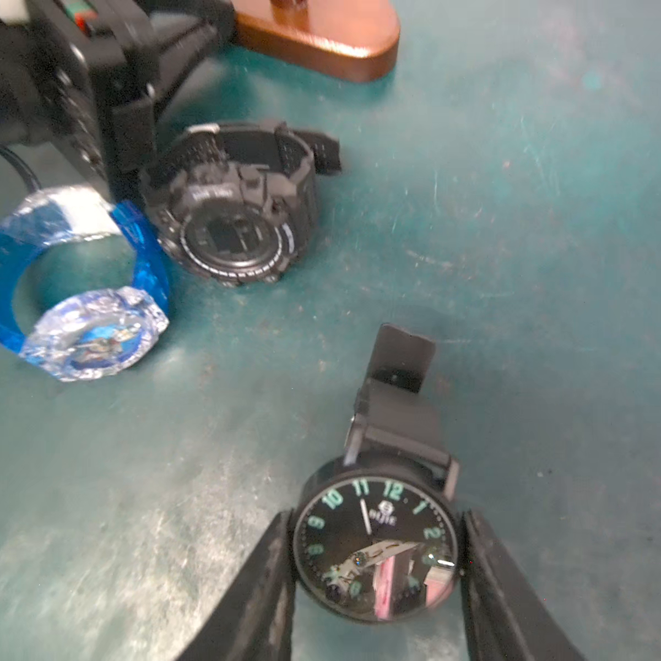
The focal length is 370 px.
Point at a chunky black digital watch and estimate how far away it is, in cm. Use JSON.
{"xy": [233, 229], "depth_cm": 14.5}
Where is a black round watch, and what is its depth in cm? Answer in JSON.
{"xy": [374, 555], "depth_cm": 9.7}
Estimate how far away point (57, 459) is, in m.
0.153
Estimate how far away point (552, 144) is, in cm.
21.3
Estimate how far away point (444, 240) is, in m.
0.192
